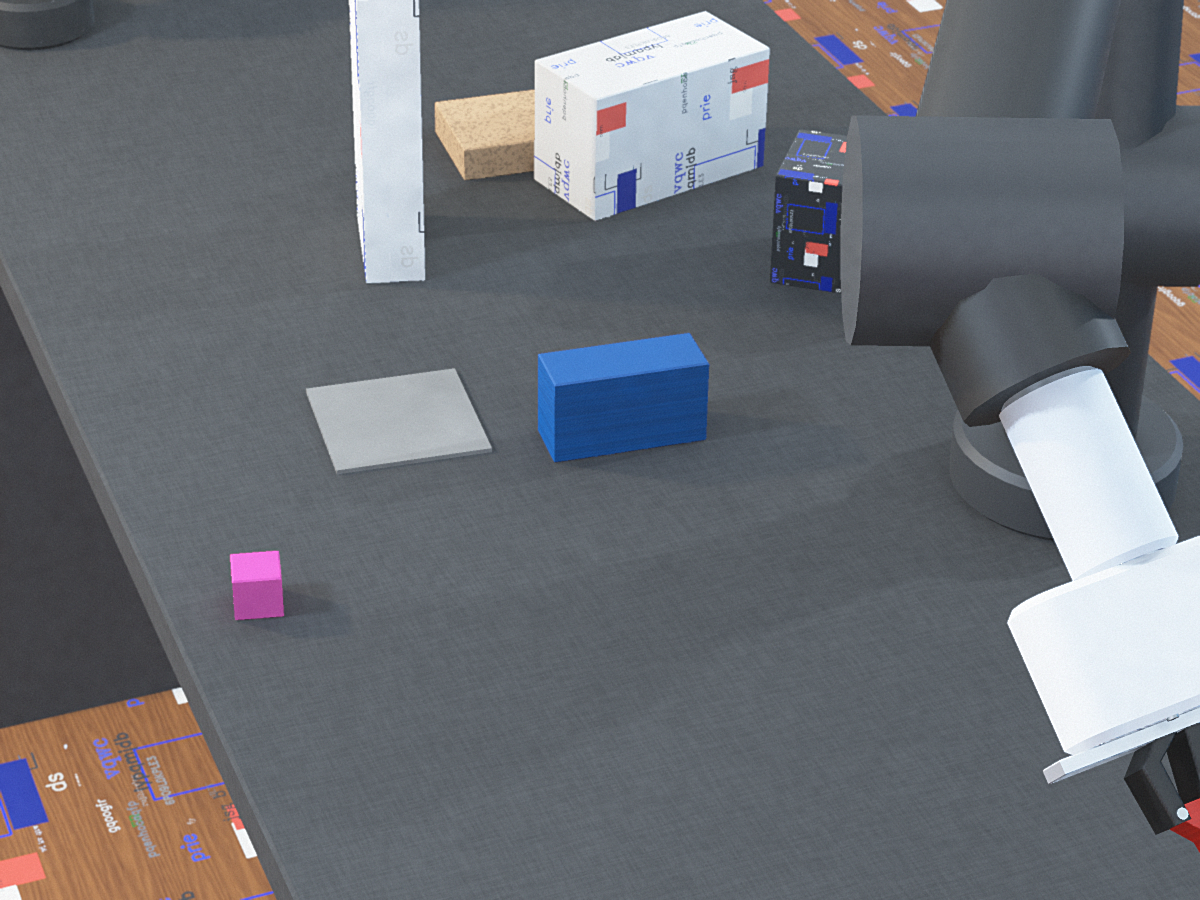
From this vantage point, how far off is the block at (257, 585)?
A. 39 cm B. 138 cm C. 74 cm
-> B
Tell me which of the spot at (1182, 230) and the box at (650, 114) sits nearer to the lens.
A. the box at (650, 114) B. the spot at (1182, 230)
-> B
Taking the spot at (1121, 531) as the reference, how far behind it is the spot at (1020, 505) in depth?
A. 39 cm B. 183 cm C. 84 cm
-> A
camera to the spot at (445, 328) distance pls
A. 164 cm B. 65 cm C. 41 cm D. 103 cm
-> A
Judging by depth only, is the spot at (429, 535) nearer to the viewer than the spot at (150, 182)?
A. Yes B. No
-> A
